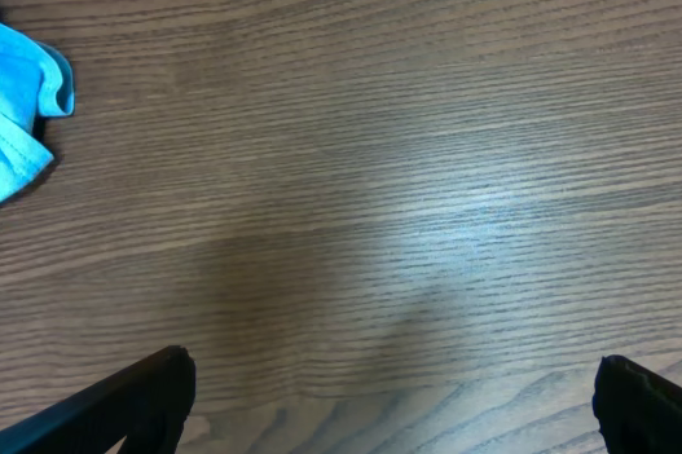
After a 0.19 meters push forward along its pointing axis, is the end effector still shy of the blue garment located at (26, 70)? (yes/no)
no

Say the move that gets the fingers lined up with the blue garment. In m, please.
left 0.182 meters / up 0.049 meters

